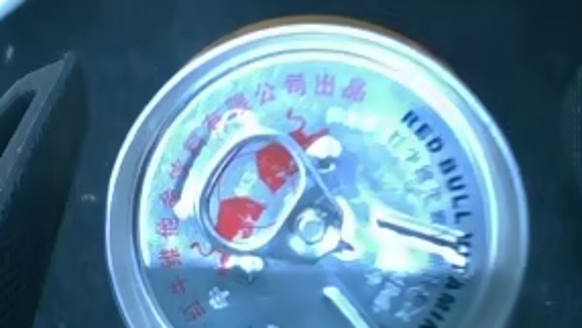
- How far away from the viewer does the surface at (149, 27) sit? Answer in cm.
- 18 centimeters
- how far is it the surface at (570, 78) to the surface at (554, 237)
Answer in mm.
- 42 millimeters
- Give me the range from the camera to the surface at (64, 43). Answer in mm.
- 181 millimeters
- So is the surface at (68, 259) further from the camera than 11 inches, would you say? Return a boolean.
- False
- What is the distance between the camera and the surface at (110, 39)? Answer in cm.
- 18 centimeters
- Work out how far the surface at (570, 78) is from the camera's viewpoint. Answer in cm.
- 18 centimeters
